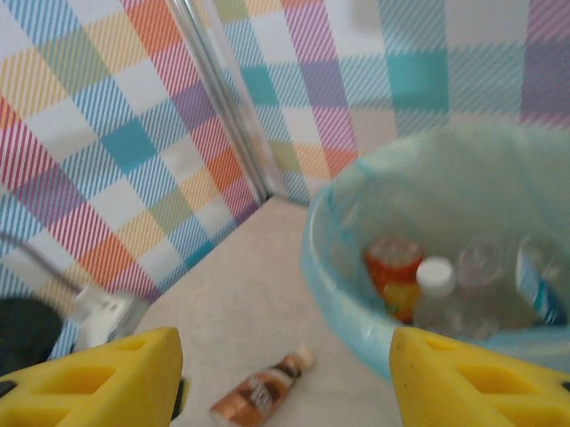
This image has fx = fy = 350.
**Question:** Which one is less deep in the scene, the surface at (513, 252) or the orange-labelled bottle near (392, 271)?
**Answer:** The surface at (513, 252)

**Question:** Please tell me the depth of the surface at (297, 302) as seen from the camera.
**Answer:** 64.2 cm

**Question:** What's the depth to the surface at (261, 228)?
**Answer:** 85.6 cm

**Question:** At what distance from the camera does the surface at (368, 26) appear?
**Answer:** 49.5 cm

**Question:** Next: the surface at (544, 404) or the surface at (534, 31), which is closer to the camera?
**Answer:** The surface at (544, 404)

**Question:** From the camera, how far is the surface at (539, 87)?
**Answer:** 40.3 cm

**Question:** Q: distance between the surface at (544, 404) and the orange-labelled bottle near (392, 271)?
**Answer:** 32.8 cm

